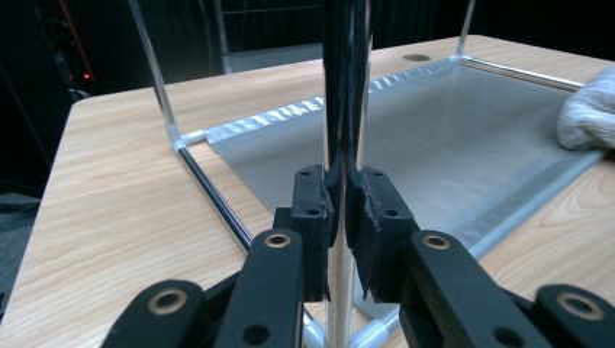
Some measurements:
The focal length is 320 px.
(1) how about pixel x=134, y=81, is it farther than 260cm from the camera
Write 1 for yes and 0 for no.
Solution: 0
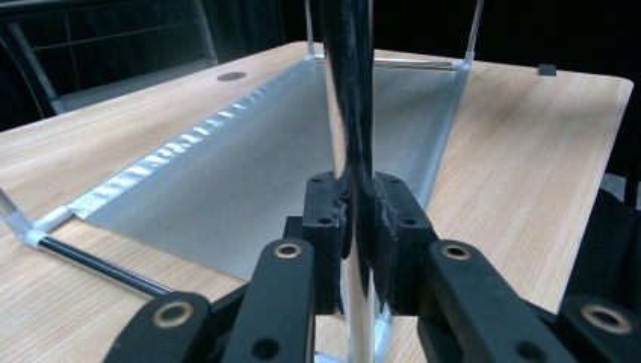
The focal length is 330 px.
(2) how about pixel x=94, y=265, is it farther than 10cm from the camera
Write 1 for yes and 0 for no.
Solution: 1
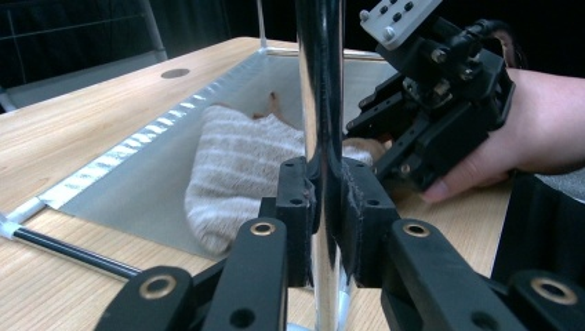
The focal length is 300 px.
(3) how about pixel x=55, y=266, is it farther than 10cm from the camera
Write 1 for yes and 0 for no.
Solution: 1
